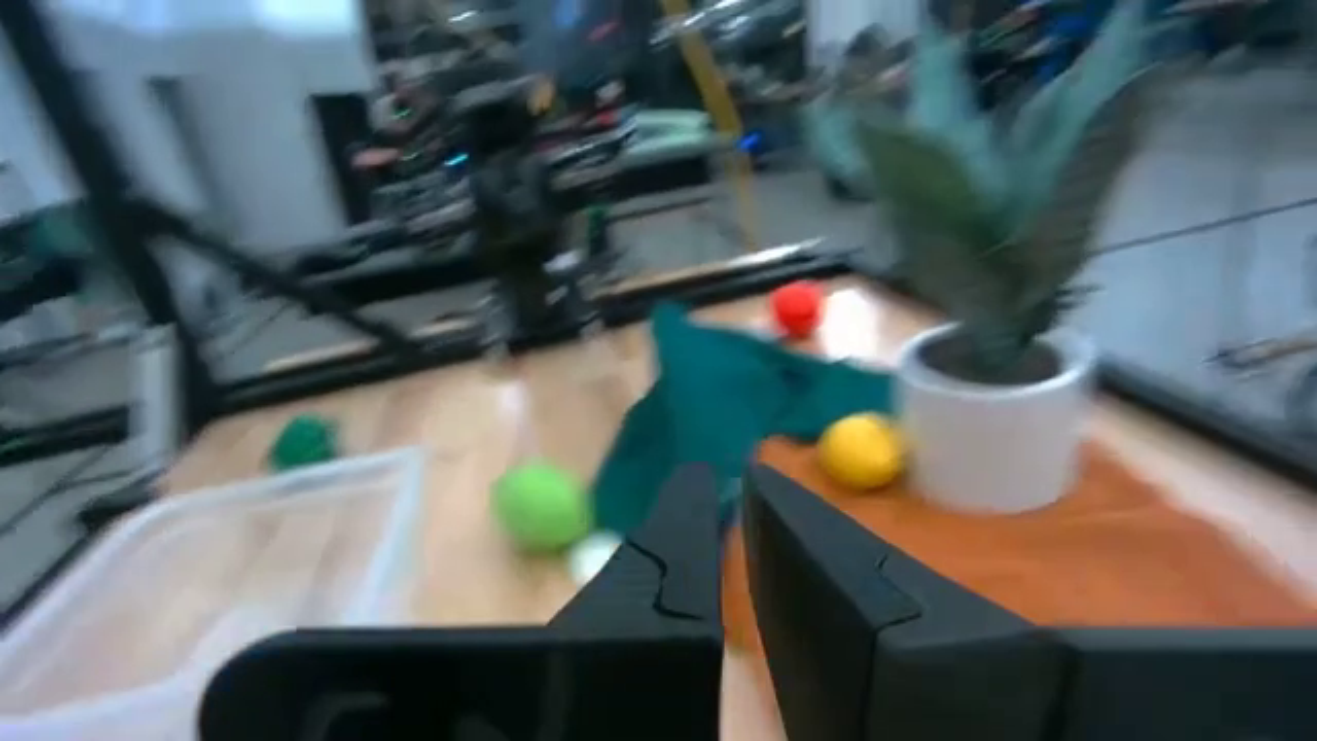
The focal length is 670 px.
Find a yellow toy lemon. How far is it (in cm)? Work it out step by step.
Location: (861, 449)
Edges: (817, 451), (904, 451)
Span in pixels = 904 - 817 = 87 px
Physical span ≈ 4.9 cm
Distance from the camera = focal length · physical span / span in pixels = 670 · 4.9 / 87 = 37.7 cm
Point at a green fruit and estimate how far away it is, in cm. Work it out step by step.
Location: (542, 505)
Edges: (494, 507), (589, 507)
Span in pixels = 589 - 494 = 95 px
Physical span ≈ 5.7 cm
Distance from the camera = focal length · physical span / span in pixels = 670 · 5.7 / 95 = 40.2 cm
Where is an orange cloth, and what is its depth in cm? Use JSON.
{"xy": [1108, 558], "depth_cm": 31.4}
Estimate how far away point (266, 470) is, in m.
0.574
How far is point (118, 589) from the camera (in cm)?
34.1
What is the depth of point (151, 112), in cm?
412.5
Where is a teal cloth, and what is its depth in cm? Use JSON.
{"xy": [737, 392], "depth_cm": 48.3}
